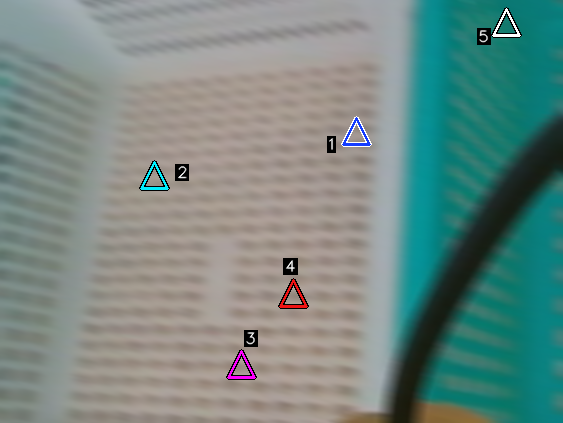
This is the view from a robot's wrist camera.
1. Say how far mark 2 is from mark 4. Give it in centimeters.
12.2
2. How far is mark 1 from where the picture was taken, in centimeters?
42.5
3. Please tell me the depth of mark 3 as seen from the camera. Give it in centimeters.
41.5
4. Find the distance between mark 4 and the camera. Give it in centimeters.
41.4
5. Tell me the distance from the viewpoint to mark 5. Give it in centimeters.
37.2
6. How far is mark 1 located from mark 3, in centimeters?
14.1
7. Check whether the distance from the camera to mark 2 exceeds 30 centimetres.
yes
